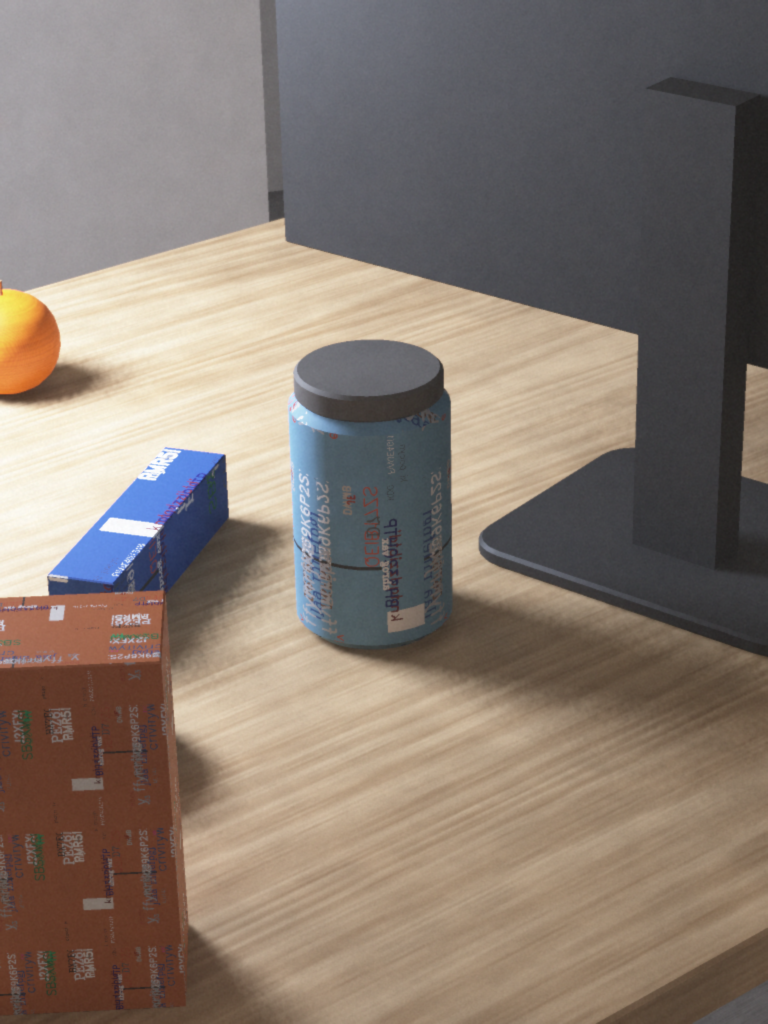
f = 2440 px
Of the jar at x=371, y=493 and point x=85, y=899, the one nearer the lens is point x=85, y=899.
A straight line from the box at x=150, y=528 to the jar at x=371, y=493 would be 15.4 cm long.
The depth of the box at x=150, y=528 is 136.4 cm.
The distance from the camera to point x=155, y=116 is 326.0 cm.
